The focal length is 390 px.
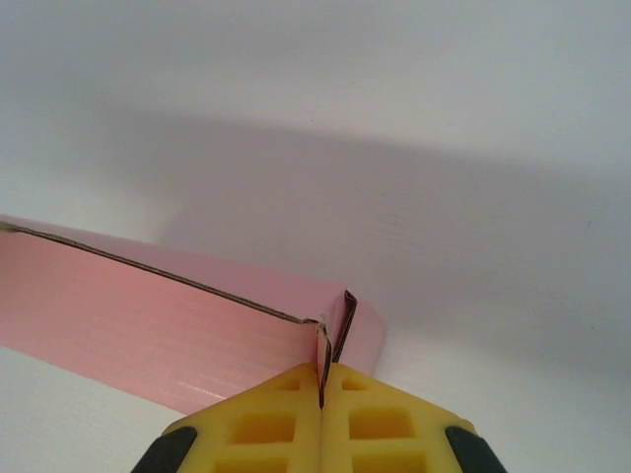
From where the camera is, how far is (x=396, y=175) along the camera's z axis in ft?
0.697

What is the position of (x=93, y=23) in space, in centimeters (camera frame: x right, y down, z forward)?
(-18.7, -17.7, 31.7)

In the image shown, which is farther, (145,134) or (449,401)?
(145,134)

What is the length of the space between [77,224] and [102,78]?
0.119 m

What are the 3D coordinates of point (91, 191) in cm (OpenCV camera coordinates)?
(-15.8, -3.1, 26.7)

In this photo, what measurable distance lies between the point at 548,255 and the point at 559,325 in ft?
0.107

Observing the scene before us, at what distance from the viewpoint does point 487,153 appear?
20.3 centimetres

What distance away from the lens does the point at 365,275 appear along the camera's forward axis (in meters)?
0.202

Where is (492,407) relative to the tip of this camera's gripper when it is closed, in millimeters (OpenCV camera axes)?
(78, 41, 78)

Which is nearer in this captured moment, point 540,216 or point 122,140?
point 540,216

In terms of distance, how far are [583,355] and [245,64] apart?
255mm

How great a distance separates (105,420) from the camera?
21.8 centimetres

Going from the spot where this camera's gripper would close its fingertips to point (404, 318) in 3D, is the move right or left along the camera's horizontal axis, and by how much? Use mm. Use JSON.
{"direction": "right", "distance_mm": 42}

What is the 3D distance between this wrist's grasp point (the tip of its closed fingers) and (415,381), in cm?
10.5

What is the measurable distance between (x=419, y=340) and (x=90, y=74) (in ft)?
1.023

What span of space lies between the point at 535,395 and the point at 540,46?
18.3cm

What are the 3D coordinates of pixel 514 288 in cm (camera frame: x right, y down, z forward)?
(9.4, 2.5, 18.2)

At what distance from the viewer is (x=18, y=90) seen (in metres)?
0.318

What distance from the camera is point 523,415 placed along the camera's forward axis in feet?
0.550

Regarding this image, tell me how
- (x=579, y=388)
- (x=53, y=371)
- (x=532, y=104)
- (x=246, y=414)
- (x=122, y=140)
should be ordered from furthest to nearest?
(x=122, y=140)
(x=53, y=371)
(x=532, y=104)
(x=579, y=388)
(x=246, y=414)

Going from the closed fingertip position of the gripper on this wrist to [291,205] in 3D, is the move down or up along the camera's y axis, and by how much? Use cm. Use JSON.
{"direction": "up", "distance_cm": 5.3}

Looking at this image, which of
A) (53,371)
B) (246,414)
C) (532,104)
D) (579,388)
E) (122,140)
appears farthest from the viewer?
(122,140)

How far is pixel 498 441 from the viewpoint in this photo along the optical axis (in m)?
0.167

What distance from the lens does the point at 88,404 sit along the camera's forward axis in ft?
0.734

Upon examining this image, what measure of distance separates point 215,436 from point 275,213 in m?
0.170

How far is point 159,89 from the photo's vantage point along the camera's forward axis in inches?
10.91
